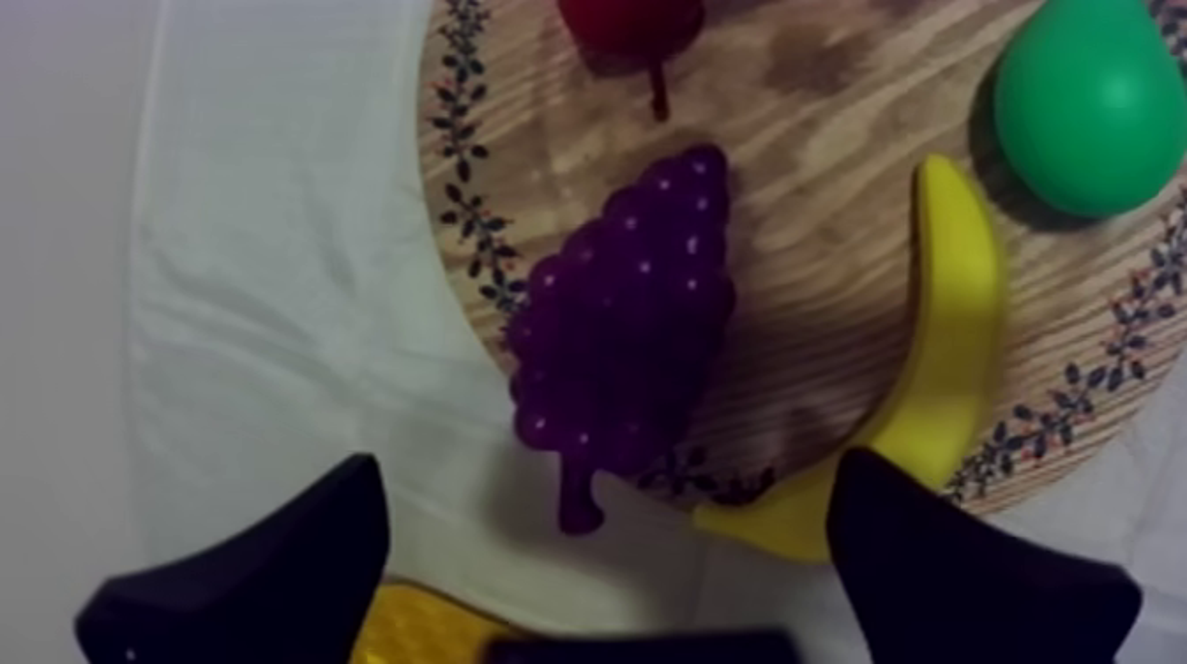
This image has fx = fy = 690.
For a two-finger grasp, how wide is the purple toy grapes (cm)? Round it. 6 cm.
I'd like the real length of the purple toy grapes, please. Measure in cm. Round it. 12 cm.
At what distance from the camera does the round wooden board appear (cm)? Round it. 23 cm.
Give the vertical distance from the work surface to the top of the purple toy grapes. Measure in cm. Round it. 6 cm.
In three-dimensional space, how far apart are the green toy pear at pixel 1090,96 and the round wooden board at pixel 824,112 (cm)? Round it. 10 cm.
